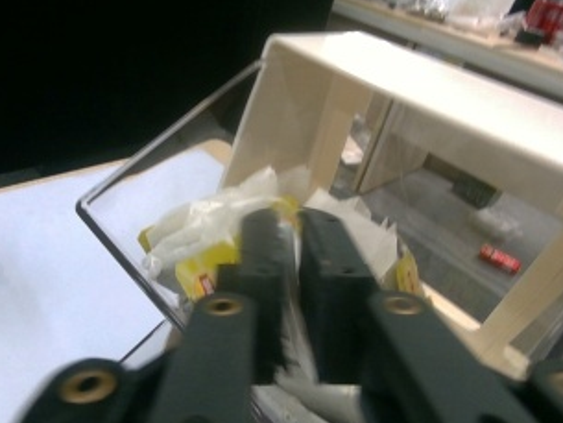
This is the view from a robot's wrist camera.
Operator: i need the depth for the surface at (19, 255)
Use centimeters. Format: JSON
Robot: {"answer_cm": 35.4}
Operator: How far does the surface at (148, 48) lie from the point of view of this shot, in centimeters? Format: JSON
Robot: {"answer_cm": 90.0}
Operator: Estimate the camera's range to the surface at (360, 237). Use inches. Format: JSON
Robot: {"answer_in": 6.5}
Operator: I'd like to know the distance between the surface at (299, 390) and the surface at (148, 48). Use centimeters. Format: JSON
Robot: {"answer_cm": 96.6}
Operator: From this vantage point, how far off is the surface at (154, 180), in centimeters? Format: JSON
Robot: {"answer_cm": 15.1}
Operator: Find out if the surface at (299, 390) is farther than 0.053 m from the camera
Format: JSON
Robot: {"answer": true}
